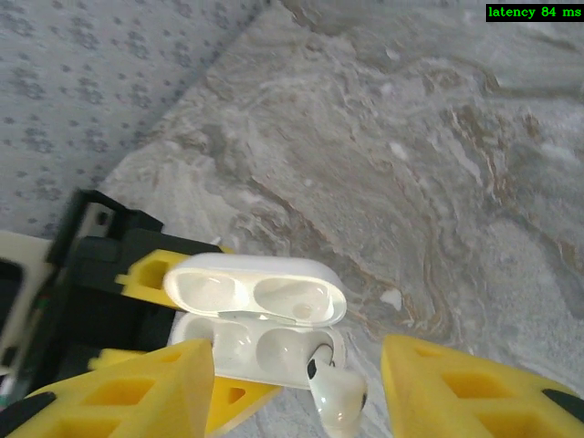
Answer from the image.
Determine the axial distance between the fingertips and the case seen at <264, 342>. 1.5 centimeters
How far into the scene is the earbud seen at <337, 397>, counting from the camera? 10.1 centimeters
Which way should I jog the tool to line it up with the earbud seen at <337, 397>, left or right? right
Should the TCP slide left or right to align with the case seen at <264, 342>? left
